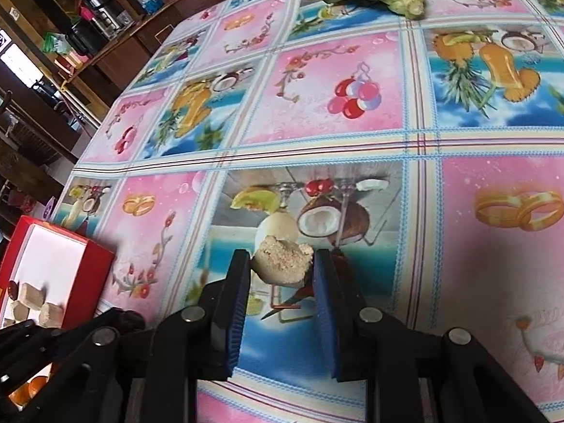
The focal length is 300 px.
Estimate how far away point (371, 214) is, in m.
0.150
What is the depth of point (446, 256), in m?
0.119
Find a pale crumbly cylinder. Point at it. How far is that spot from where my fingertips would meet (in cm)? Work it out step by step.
Where the fingertips would meet: pixel (281, 266), depth ≈ 12.9 cm
Pale crumbly cylinder: pixel (281, 261), depth ≈ 12.2 cm
Forward = object depth − fingertip depth = 12.2 − 12.9 = -0.7 cm
Right of the fingertips ≈ 0.0 cm
Down from the fingertips ≈ -0.4 cm
Distance = √(forward² + right² + down²) = √((-0.7)² + 0.0² + (-0.4)²) = 0.8 cm
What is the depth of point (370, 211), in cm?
15.1
